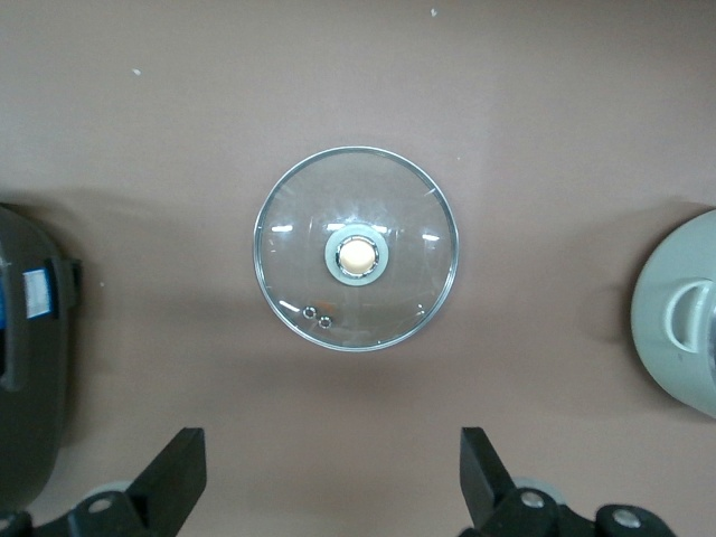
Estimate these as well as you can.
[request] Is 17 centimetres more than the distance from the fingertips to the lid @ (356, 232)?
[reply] no
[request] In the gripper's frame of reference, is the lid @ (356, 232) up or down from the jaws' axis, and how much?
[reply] 8.0 centimetres up
